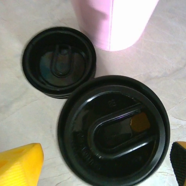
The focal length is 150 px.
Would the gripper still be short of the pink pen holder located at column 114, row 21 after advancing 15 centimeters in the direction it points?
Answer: no
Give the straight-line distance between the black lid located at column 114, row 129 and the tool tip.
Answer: 0.022 meters
